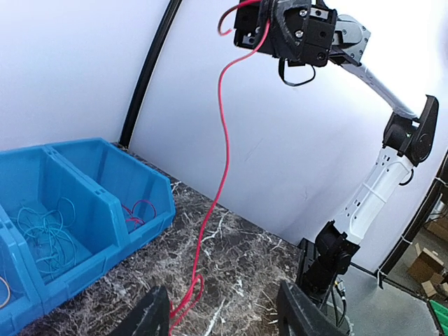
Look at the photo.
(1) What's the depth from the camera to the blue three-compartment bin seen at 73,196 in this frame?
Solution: Roughly 32.5 centimetres.
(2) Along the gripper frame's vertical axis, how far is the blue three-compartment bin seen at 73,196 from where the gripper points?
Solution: The up/down move of the end effector in its own frame that lines it up with the blue three-compartment bin seen at 73,196 is 8.4 centimetres down.
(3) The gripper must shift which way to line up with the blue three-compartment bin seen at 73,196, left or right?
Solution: It's left for the blue three-compartment bin seen at 73,196.
